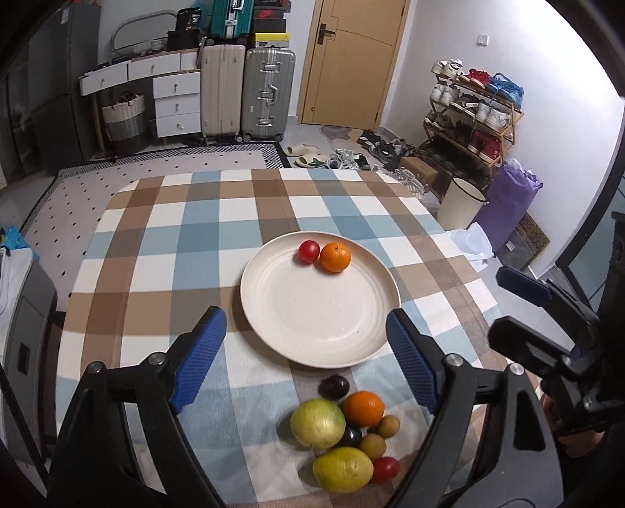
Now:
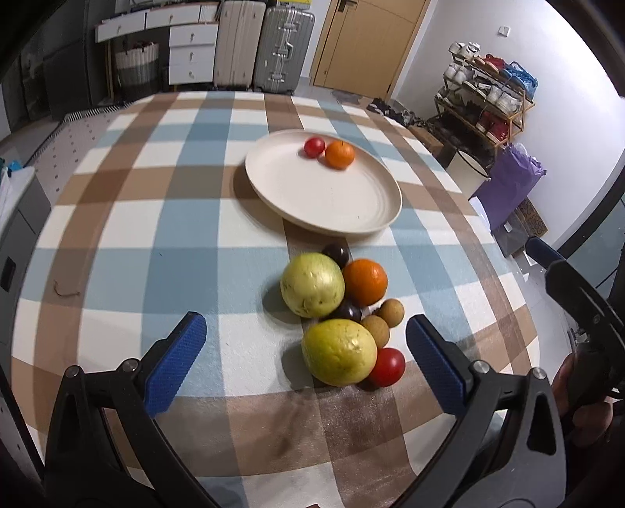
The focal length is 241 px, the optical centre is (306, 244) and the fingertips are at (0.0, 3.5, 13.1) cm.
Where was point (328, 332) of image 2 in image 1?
[332, 466]
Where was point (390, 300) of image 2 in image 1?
[387, 417]
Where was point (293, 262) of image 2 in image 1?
[300, 414]
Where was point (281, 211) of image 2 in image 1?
[285, 355]
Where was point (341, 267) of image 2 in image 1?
[341, 405]
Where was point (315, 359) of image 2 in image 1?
[323, 483]
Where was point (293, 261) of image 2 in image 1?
[300, 410]
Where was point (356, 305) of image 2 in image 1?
[356, 429]
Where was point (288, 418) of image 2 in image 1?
out of view
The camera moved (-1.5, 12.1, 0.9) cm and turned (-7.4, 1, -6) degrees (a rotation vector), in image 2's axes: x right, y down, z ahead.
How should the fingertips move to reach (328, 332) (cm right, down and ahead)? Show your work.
In image 1: (332, 466)
Lens distortion: too large to triangulate
Depth by eye ≈ 16.6 cm
Right of the camera ≈ 1.6 cm
Down from the camera ≈ 6.3 cm
From the fingertips = (right, down, depth) − fingertips = (1.6, 6.3, 16.6) − (0.0, 3.5, 13.1) = (1.6, 2.8, 3.5) cm
Between the fingers? no
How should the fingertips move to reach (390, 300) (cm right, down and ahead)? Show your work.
In image 1: (387, 417)
Lens distortion: too large to triangulate
Depth by eye ≈ 22.3 cm
Right of the camera ≈ 8.4 cm
Down from the camera ≈ 5.5 cm
From the fingertips = (right, down, depth) − fingertips = (8.4, 5.5, 22.3) − (0.0, 3.5, 13.1) = (8.4, 2.0, 9.2) cm
Between the fingers? no
